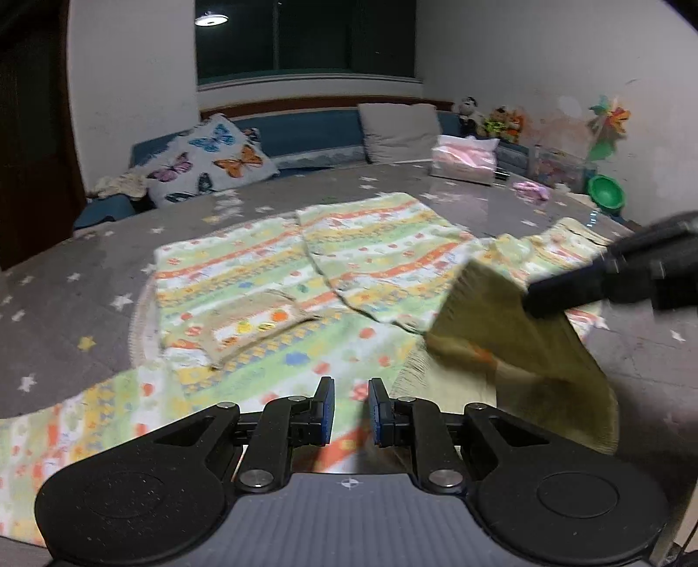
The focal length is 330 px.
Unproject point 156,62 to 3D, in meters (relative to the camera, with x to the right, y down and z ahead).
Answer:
(-1.086, -1.372, 1.156)

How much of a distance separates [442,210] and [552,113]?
2076mm

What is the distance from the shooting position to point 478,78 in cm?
198.1

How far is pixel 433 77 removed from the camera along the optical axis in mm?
2388

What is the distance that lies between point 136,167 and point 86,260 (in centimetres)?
128.5

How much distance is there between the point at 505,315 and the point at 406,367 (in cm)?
6.3

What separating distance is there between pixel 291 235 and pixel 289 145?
65.04 inches

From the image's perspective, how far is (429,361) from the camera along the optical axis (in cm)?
18.2

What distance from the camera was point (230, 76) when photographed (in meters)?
1.918

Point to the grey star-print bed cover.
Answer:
[65,279]

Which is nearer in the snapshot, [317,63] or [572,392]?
[572,392]

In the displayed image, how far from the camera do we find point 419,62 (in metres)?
2.465

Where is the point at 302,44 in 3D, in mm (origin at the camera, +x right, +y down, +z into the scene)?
(-394, -2191, 2010)

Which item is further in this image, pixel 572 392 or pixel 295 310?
pixel 295 310

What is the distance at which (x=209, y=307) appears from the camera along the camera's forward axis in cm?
24.3

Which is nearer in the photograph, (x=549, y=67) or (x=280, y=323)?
(x=280, y=323)

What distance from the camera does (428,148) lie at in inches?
76.01

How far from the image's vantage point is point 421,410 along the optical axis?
0.098m
